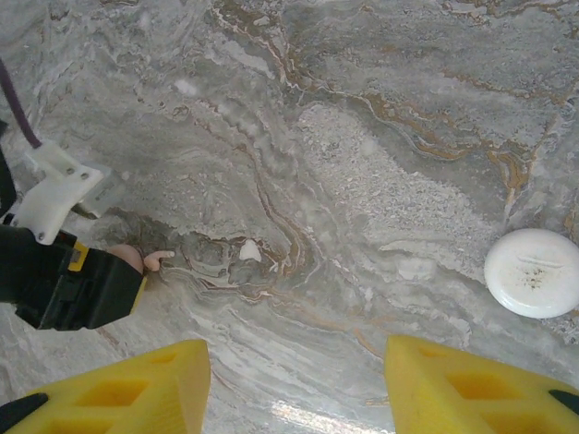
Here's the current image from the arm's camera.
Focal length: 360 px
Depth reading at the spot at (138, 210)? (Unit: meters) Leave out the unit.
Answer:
0.371
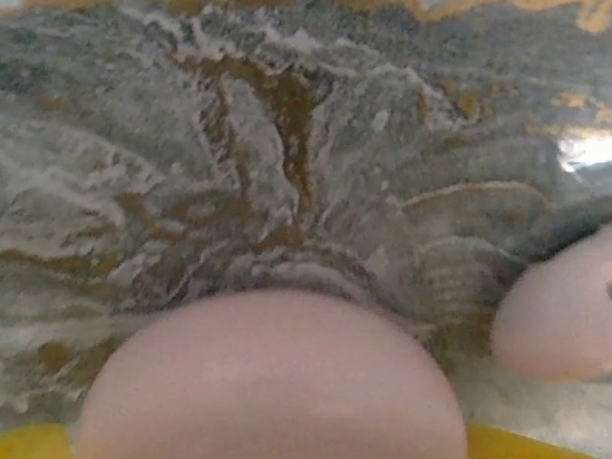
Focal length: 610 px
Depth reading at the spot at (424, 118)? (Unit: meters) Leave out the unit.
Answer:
0.065
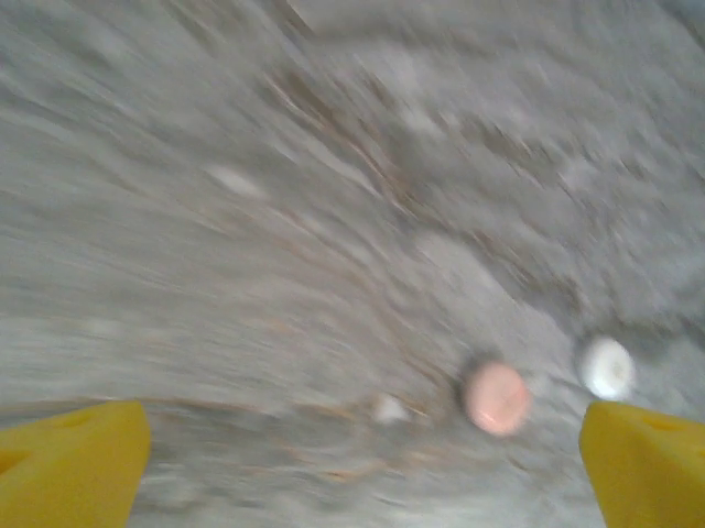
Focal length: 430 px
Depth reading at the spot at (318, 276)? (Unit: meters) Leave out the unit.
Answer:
0.285
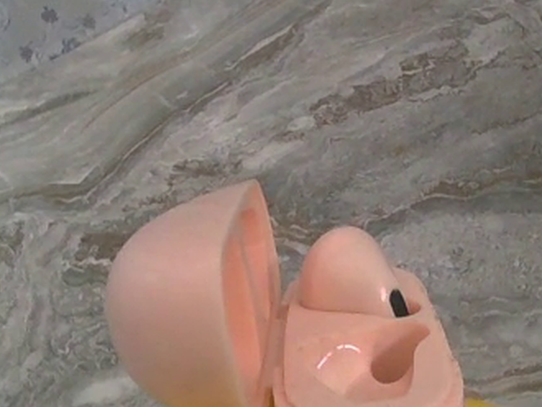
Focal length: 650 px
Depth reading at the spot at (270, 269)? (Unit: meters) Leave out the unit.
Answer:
0.093
